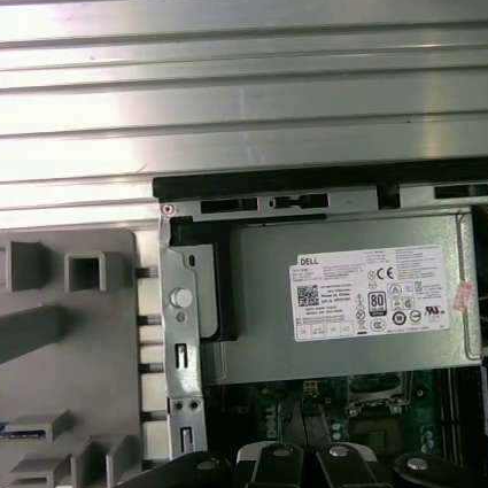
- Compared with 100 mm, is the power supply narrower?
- Yes.
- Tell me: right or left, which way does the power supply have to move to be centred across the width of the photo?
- Left.
